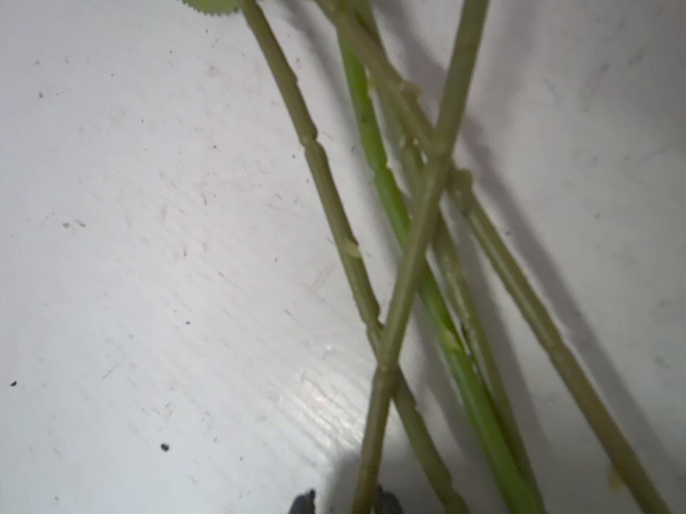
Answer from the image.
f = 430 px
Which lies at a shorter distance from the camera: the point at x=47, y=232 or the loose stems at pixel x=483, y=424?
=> The loose stems at pixel x=483, y=424
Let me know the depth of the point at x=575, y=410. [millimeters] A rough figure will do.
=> About 84mm
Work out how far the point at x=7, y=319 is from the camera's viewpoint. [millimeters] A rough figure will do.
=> About 146mm
